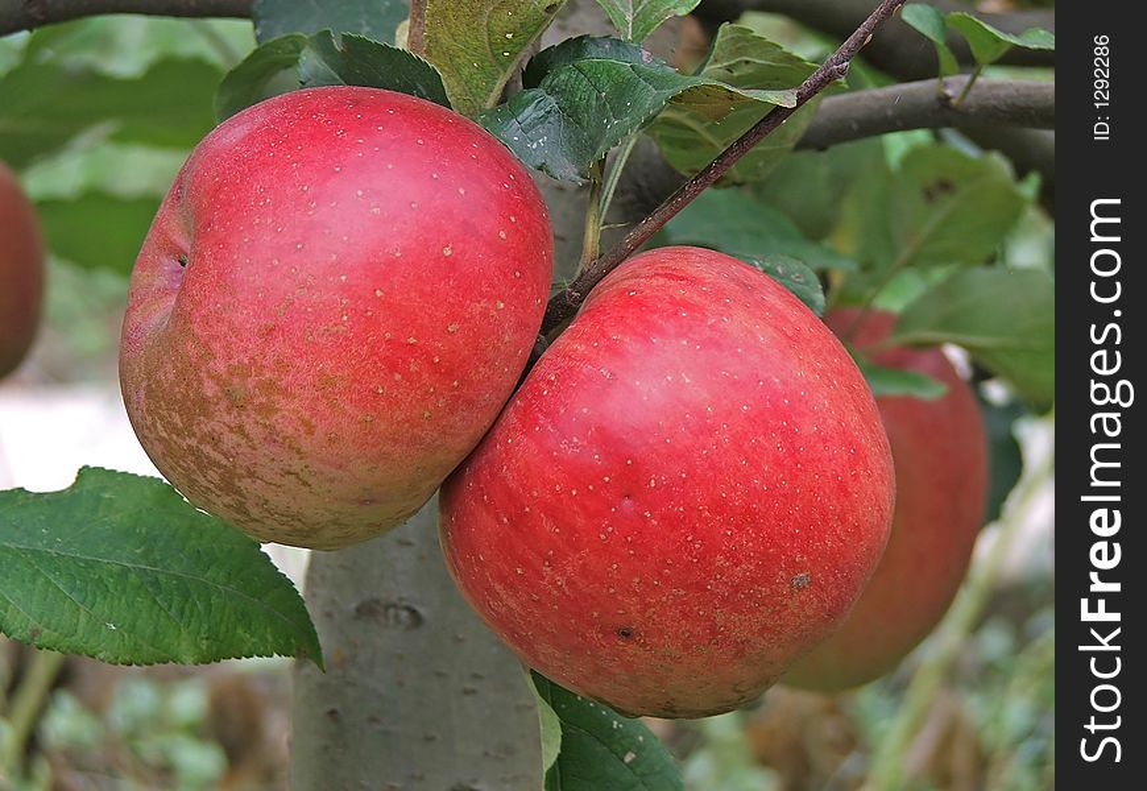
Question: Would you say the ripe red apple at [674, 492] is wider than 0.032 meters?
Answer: Yes.

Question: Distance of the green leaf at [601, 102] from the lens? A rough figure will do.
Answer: 0.36 meters.

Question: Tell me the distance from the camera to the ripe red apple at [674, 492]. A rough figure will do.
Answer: 0.34 meters.

